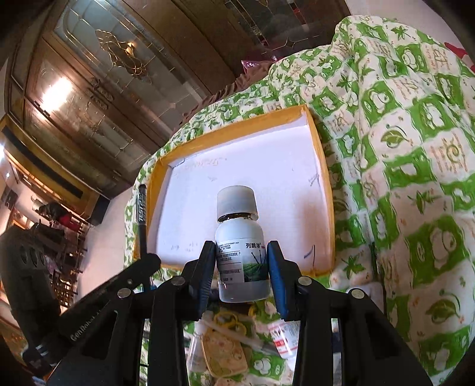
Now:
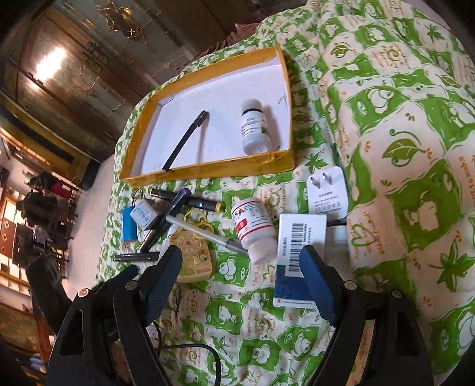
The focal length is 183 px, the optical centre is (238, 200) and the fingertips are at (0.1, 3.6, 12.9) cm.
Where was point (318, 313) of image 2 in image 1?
out of view
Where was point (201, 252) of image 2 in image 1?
[235, 352]
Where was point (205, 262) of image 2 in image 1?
[240, 360]
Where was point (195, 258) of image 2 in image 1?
[230, 358]
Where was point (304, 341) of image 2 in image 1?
out of view
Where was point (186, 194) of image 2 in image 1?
[213, 297]
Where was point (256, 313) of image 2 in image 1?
out of view
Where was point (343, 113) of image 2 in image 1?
[399, 248]
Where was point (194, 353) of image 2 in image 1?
out of view
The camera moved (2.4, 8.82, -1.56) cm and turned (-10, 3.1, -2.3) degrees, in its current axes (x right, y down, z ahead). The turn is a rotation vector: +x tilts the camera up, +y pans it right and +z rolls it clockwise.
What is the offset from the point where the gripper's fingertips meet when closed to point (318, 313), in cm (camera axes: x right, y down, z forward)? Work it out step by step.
Match in image 1: out of view, so can't triangulate
Depth by eye ≈ 13.1 cm
Right of the camera ≈ 7.2 cm
Down from the camera ≈ 10.2 cm
From the fingertips = (right, down, depth) − fingertips = (7.2, 10.2, 13.1) − (0.1, 3.6, 12.9) = (7.1, 6.6, 0.2) cm
Between the fingers? no
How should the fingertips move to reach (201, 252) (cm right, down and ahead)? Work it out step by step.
Match in image 1: (235, 352)
Lens distortion: too large to triangulate
Depth by eye ≈ 20.3 cm
Right of the camera ≈ -4.4 cm
Down from the camera ≈ 6.0 cm
From the fingertips = (right, down, depth) − fingertips = (-4.4, 6.0, 20.3) − (0.1, 3.6, 12.9) = (-4.5, 2.4, 7.4) cm
Between the fingers? no
